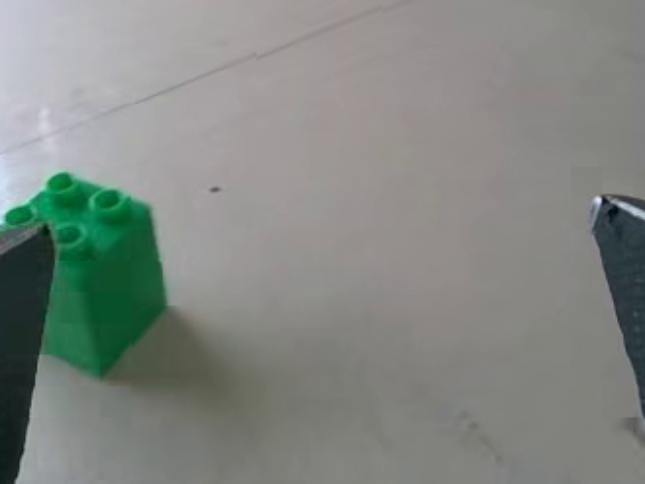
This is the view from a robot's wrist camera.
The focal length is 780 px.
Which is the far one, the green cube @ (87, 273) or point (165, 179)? Of the green cube @ (87, 273) and point (165, 179), the camera is farther from point (165, 179).
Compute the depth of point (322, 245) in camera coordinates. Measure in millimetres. Point (322, 245) sits 234 mm from the camera.
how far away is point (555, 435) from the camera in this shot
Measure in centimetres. The estimated depth of point (555, 435) from the camera is 18.2 cm.
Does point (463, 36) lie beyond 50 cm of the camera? No.
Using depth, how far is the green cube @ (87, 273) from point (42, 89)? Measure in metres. The Euclidean distance from the green cube @ (87, 273) to point (42, 89) measures 0.158 m.
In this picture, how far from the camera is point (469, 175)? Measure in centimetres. From where the picture was taken, point (469, 175) is about 26.2 cm away.
